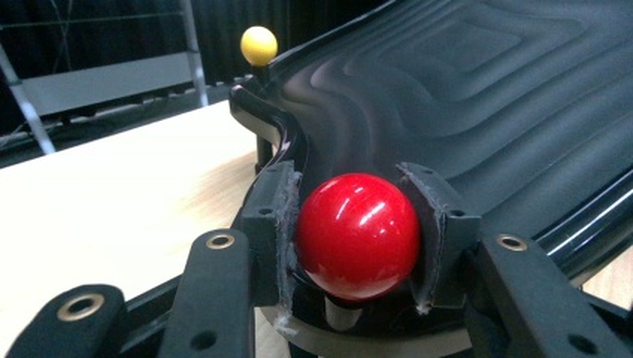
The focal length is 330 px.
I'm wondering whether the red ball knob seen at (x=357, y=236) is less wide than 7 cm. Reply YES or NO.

YES.

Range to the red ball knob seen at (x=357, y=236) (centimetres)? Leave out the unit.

7.9

